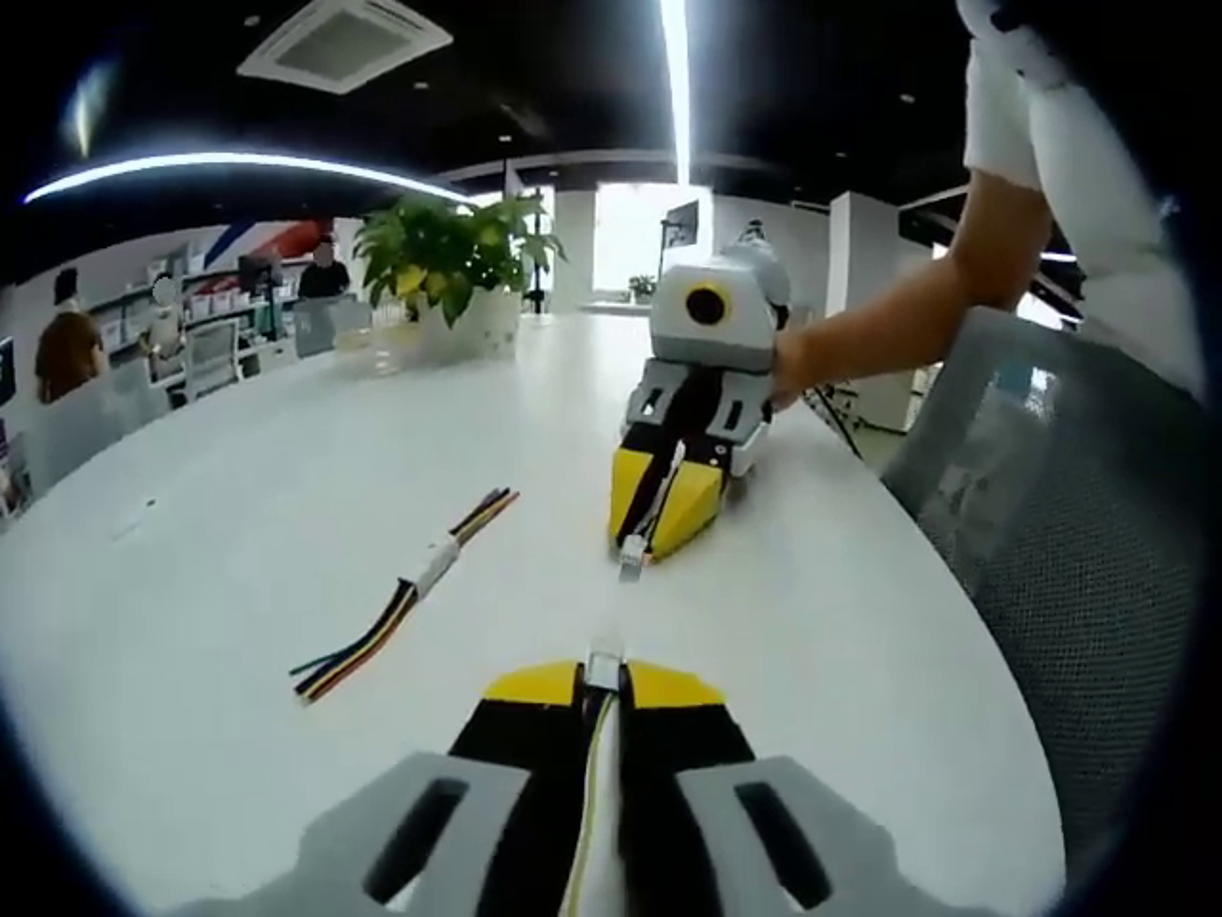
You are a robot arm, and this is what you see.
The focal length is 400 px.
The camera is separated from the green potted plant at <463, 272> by twenty-two inches.
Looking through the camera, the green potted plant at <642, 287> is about one hundred forty-seven inches away.
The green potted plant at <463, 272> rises ten inches from the work surface.
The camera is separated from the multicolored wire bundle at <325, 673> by four inches.
